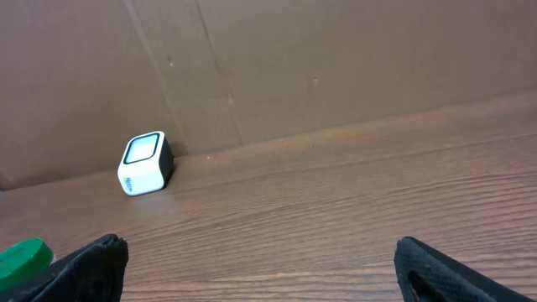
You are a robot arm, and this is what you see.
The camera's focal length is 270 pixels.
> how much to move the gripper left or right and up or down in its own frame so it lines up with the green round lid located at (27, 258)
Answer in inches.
In the gripper frame, pointing the fingers straight at the green round lid located at (27, 258) calls for a shift of 10.8 inches left and 6.8 inches down.
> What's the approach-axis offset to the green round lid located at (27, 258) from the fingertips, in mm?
The green round lid located at (27, 258) is 156 millimeters ahead.
